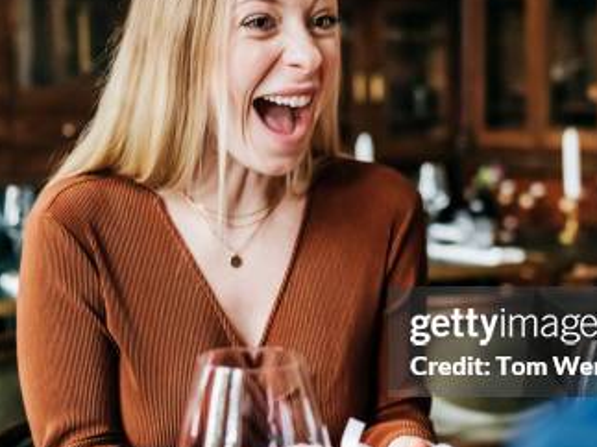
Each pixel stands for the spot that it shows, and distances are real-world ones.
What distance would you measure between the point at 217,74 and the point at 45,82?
331 cm

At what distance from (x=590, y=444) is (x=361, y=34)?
15.9ft

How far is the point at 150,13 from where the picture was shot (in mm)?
1423

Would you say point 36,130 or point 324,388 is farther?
point 36,130

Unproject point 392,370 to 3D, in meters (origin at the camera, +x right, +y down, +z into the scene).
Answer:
(0.12, 0.18, 1.48)

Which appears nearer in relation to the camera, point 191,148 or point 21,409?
point 191,148

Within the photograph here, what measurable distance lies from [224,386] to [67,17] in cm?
407

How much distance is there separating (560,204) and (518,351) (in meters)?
3.01

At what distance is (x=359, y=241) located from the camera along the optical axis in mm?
1512

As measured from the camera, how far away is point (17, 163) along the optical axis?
4.47m

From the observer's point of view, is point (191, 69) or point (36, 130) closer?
point (191, 69)

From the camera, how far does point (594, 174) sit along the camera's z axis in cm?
437

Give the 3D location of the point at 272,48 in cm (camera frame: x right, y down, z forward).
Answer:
(-3, -21, 142)

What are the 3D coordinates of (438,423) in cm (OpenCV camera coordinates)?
(31, 45, 266)

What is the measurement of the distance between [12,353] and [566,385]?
1.16 metres

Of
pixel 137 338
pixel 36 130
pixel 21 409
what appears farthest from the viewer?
pixel 36 130

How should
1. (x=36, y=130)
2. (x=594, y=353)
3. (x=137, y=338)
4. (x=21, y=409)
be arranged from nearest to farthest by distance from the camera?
1. (x=594, y=353)
2. (x=137, y=338)
3. (x=21, y=409)
4. (x=36, y=130)

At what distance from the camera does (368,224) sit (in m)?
1.53

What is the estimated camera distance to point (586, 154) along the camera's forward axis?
443cm

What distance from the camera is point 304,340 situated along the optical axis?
143cm

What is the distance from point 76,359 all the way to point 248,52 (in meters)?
0.42

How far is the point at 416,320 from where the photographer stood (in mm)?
1576

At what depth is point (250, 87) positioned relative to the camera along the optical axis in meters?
1.43
